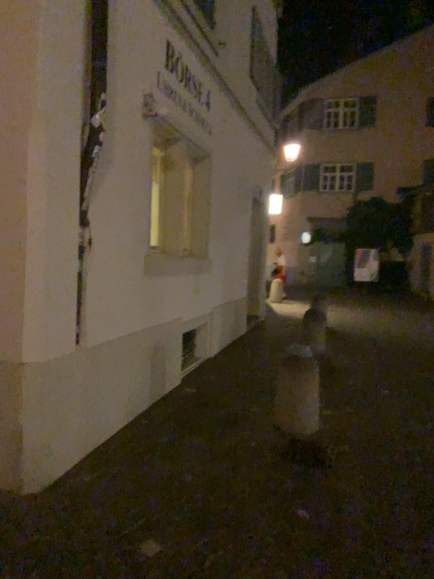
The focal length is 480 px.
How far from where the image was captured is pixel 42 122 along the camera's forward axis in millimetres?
2707

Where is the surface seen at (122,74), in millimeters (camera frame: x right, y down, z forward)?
(-697, -1544, 3566)

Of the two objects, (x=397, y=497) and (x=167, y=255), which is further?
(x=167, y=255)

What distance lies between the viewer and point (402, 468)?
355 centimetres

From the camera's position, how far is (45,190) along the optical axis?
2756 millimetres

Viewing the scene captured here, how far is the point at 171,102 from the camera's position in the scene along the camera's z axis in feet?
15.2

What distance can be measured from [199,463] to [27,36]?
2.86 meters

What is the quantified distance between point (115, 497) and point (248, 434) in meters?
1.39

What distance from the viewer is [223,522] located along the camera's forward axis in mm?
2658

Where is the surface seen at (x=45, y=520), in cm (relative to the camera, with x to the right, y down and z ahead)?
(-90, 125, 254)

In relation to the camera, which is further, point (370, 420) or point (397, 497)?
point (370, 420)

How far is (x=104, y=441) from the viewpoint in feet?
11.7

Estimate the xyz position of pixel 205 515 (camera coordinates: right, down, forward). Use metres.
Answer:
(-0.06, 1.31, 2.71)

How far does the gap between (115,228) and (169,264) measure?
120 cm

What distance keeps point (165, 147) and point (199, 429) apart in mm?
2764

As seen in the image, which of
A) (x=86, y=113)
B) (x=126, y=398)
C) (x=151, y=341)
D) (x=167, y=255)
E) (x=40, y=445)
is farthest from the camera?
(x=167, y=255)

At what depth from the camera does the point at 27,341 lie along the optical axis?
276cm

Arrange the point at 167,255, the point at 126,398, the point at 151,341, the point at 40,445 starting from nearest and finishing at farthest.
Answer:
the point at 40,445, the point at 126,398, the point at 151,341, the point at 167,255

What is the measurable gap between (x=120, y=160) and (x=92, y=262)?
0.85 m

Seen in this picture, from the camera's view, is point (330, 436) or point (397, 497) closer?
point (397, 497)

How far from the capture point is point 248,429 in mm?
4008

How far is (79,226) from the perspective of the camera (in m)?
3.12

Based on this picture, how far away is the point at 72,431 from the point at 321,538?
165 centimetres
